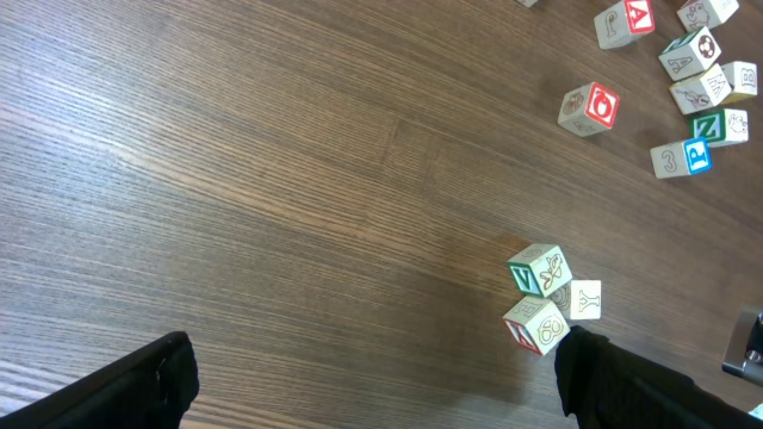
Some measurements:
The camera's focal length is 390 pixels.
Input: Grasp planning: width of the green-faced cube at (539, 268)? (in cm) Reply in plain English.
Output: About 4 cm.
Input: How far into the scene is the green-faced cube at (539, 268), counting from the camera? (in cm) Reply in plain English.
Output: The green-faced cube at (539, 268) sits about 28 cm away.
